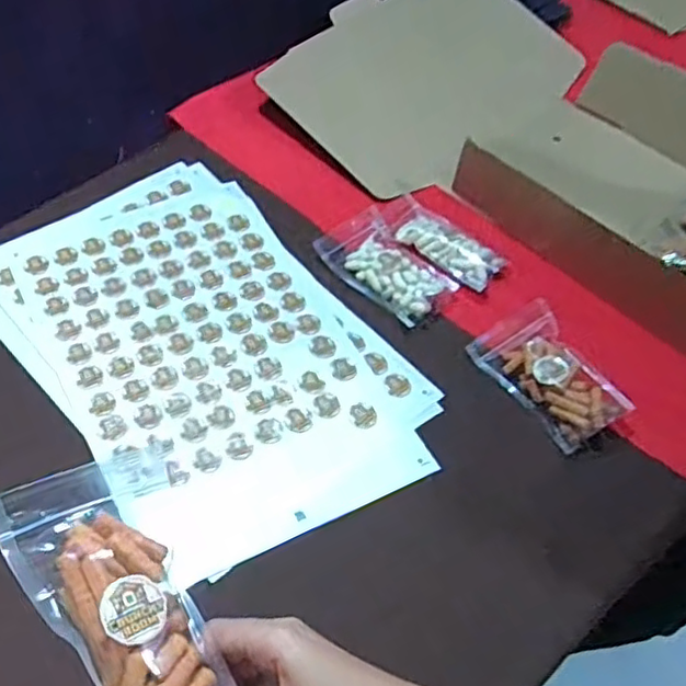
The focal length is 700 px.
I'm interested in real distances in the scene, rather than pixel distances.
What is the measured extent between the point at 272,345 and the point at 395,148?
51.7 cm

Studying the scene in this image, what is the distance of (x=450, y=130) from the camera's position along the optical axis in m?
1.164

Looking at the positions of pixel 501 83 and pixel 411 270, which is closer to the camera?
pixel 411 270

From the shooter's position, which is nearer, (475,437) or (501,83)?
(475,437)

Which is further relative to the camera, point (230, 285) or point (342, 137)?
point (342, 137)

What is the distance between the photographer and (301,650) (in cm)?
34.3

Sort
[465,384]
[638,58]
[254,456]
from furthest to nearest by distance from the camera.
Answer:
[638,58], [465,384], [254,456]

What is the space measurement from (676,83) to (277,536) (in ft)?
2.791

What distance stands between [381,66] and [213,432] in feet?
2.372

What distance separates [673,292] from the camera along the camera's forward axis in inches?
34.23

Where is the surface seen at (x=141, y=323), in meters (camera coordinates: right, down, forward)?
(-0.236, -0.022, 0.792)

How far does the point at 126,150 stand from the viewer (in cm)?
96.3

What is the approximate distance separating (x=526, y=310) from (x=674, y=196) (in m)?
0.321

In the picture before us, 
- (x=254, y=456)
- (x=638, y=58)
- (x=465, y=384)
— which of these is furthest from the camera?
(x=638, y=58)

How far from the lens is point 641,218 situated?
1.025 metres

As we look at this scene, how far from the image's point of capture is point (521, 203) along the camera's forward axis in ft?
3.036

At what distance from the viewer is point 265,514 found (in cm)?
68.0

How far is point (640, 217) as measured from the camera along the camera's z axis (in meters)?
1.035

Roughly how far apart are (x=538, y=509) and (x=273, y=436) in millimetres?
279

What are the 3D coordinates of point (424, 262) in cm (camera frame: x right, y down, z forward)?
(9.2, -9.4, 89.5)

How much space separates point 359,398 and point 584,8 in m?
0.868

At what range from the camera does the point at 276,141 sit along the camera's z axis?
0.989 meters

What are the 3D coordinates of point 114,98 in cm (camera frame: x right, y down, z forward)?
(-31.0, -32.6, 93.8)
